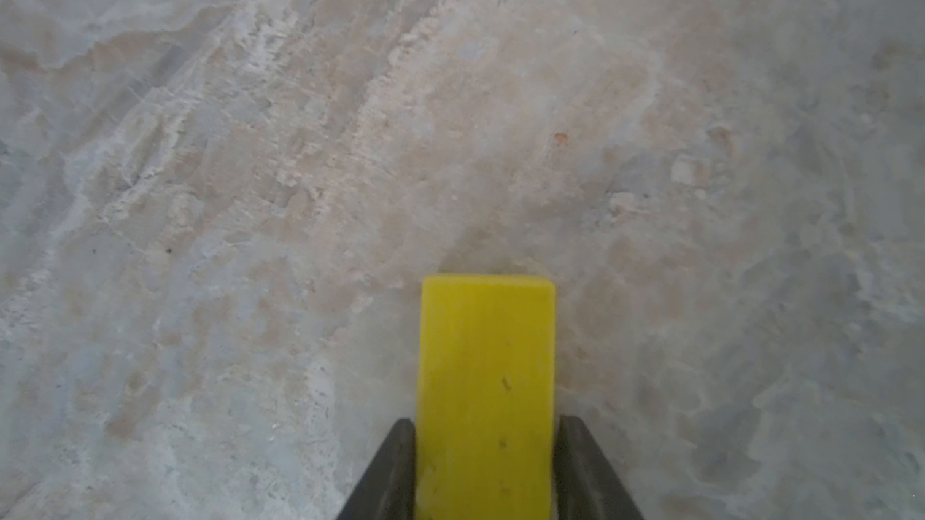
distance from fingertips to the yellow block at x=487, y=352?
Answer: 0.022 meters
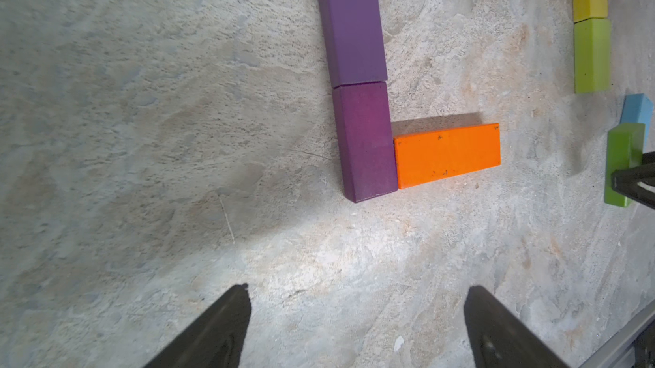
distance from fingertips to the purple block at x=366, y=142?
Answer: 0.068 meters
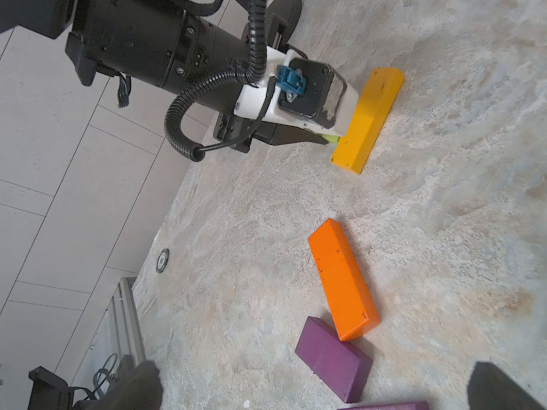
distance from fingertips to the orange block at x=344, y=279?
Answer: 0.150 meters
